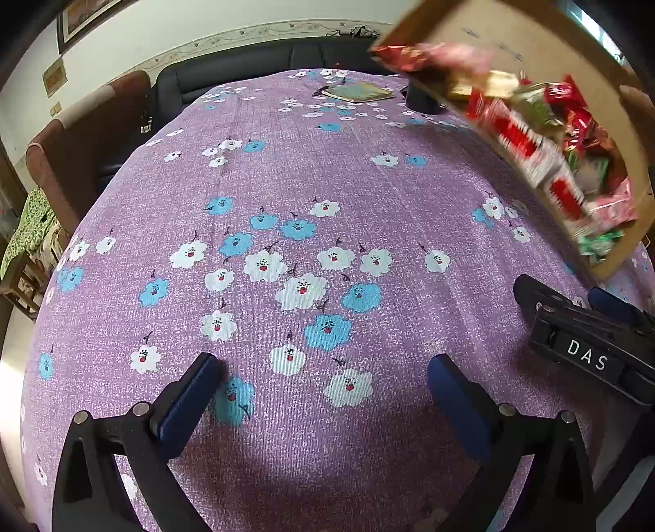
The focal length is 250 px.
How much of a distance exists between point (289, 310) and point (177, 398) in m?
0.072

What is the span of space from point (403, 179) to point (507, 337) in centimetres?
14.9

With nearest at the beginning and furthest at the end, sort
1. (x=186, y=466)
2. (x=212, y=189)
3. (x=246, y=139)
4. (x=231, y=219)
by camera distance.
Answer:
(x=186, y=466) < (x=231, y=219) < (x=212, y=189) < (x=246, y=139)

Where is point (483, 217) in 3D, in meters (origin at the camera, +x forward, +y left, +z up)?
(0.173, -0.132, 0.054)

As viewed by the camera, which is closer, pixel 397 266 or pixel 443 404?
pixel 443 404

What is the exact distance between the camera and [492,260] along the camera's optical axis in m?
0.148

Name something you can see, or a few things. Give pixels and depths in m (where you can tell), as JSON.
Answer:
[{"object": "flat greenish booklet", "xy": [360, 92], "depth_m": 0.340}, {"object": "dark sofa", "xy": [246, 65]}, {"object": "shallow brown cardboard box", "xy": [605, 61]}]

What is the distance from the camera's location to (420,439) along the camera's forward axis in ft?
0.300

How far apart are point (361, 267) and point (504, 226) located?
139mm

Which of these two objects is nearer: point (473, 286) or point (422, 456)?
point (422, 456)

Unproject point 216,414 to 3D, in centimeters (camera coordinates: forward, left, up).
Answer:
(9.8, 4.9, -6.1)

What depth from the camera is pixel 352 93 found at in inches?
13.23

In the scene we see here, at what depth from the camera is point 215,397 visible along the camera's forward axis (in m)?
0.102

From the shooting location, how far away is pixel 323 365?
4.45 inches

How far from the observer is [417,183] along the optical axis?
0.192m

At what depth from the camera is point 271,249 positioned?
152 mm

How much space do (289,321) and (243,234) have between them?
0.071m

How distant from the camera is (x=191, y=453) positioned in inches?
3.33
